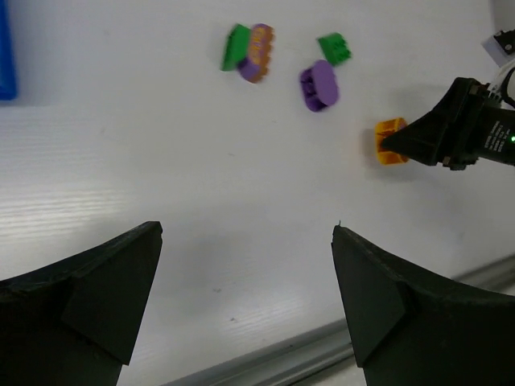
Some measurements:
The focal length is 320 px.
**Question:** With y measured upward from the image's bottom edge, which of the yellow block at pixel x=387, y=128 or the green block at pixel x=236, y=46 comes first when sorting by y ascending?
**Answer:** the yellow block

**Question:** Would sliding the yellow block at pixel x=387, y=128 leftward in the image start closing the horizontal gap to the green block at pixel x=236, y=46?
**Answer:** yes

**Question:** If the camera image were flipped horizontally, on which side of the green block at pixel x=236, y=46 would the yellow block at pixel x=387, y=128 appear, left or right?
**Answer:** left

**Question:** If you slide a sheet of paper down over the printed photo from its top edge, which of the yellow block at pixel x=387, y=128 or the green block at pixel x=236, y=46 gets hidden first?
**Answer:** the green block

